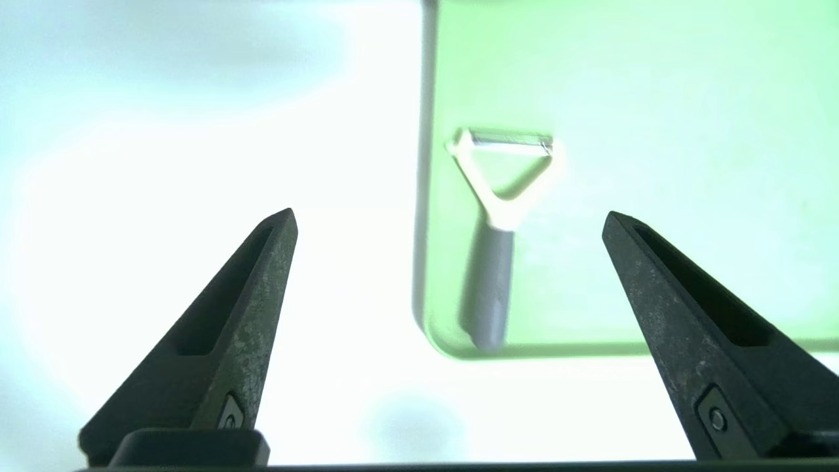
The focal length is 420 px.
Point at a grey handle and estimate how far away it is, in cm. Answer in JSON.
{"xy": [493, 263], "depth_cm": 26.9}
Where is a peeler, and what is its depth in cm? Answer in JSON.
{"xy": [490, 141], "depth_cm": 26.3}
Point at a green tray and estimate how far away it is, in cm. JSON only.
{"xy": [680, 89], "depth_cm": 26.6}
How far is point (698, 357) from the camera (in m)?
0.082
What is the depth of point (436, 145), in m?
0.262
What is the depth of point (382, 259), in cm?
28.1
